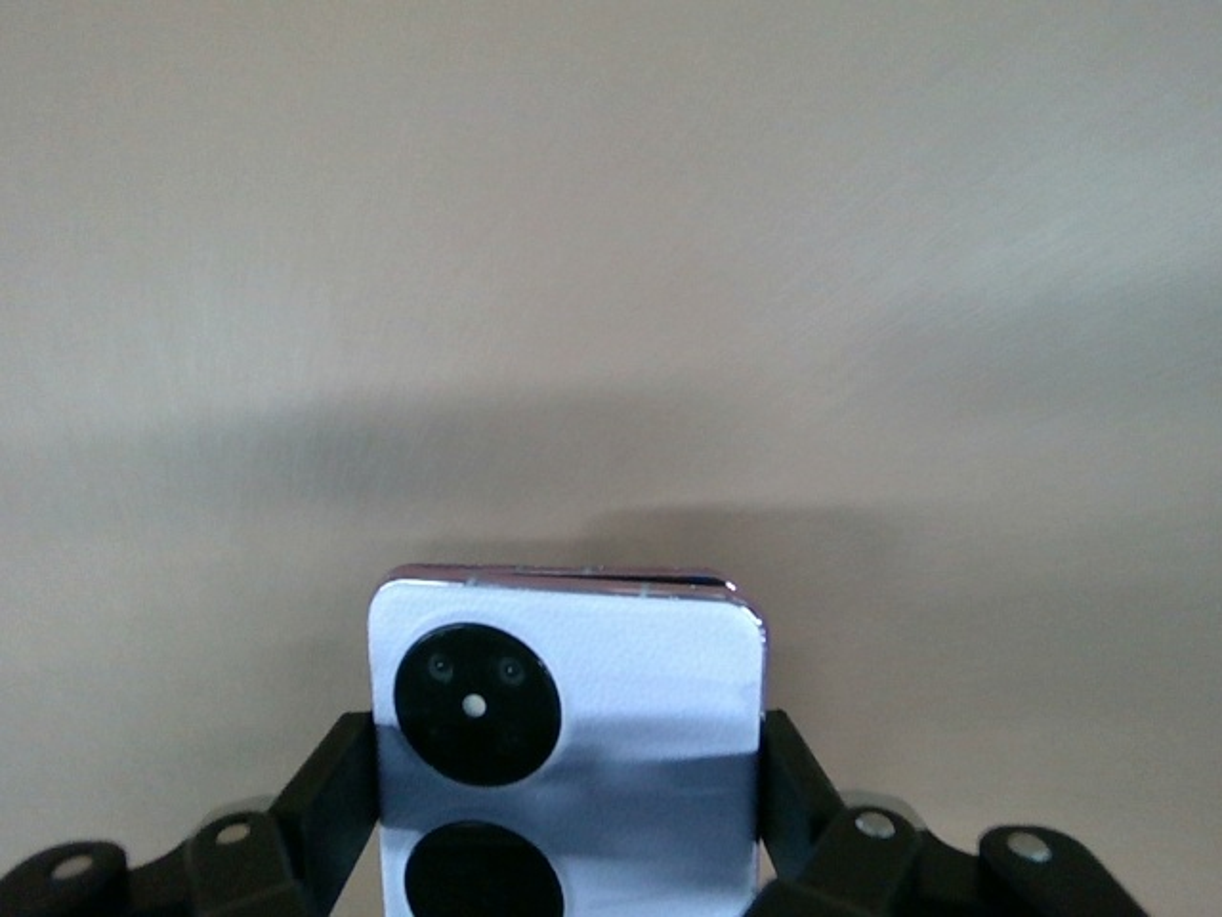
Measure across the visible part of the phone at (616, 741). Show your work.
Physical span ≈ 7.0 cm
Edges: (379, 741), (758, 741)
Apparent span = 758 - 379 = 379 px
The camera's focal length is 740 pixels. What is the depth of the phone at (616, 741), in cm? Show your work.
Distance from the camera = focal length · physical span / apparent span = 740 · 7.0 / 379 = 13.7 cm
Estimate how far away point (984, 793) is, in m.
0.202
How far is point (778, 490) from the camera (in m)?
0.198
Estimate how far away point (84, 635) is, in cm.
23.3
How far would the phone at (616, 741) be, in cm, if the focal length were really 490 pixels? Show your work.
Distance from the camera = focal length · physical span / apparent span = 490 · 7.0 / 379 = 9.1 cm
